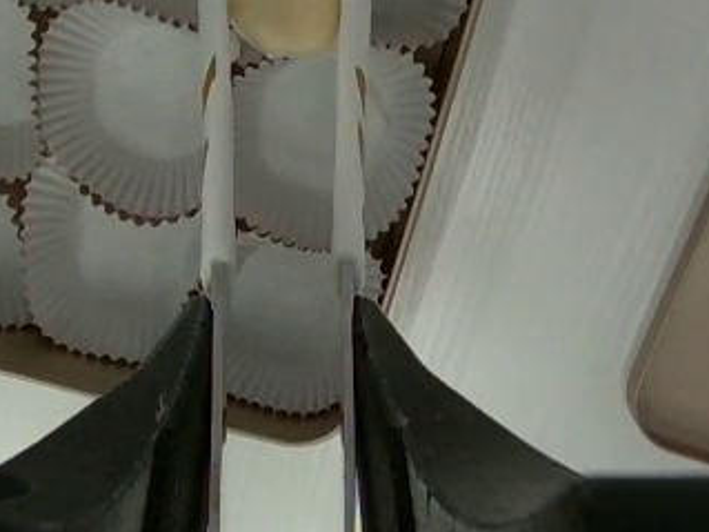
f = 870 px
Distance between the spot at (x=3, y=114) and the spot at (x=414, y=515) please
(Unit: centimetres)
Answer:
27.4 centimetres
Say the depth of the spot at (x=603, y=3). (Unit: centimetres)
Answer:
29.7 centimetres
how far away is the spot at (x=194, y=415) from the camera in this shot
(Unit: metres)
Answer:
0.107 metres
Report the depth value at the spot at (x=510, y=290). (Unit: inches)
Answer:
13.1 inches
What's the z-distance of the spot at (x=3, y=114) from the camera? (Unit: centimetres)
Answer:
30.2 centimetres
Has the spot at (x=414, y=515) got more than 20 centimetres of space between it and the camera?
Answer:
no
